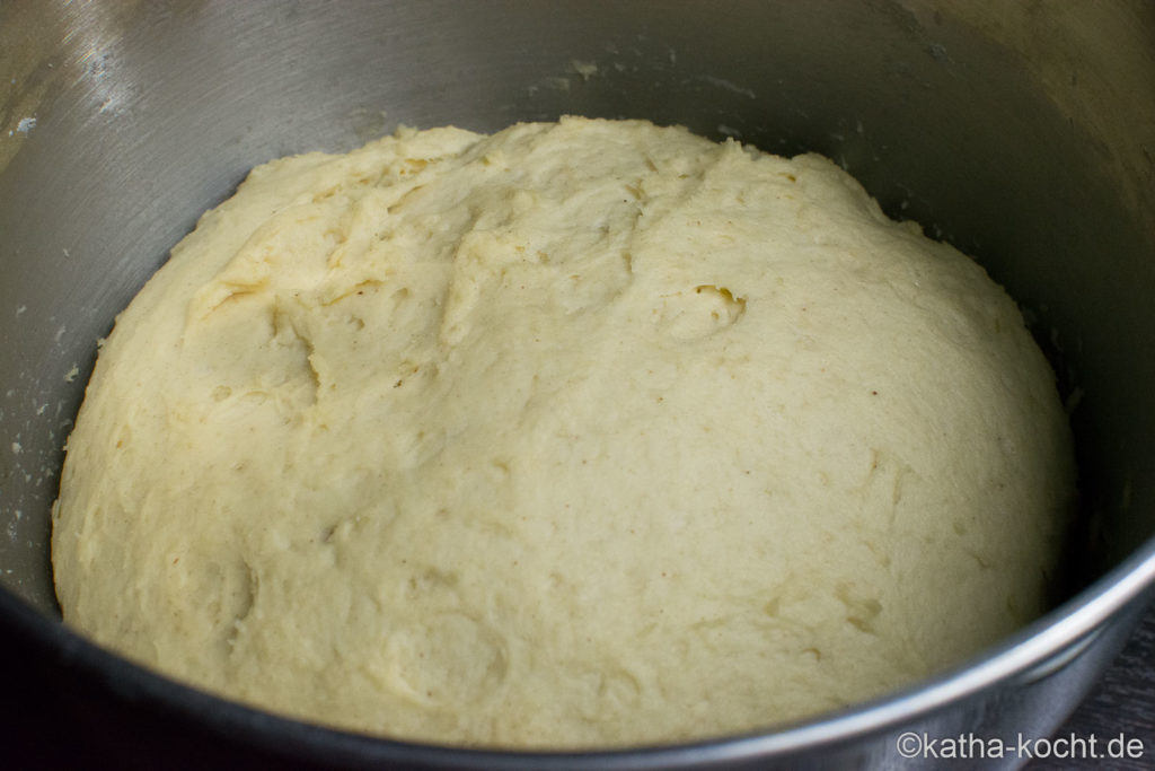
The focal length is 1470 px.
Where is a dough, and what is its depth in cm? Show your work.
Position in the image: (560, 444)
Opposite edges: (67, 458), (1065, 437)
Span in pixels = √((1065 − 67)² + (458 − 437)²) = 998 px
Real span ≈ 20.0 cm
Depth = focal length × real span / span in pixels = 1470 × 20.0 / 998 = 29.5 cm
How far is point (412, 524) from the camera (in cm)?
27.9
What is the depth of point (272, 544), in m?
0.286
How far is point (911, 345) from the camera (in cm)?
30.6
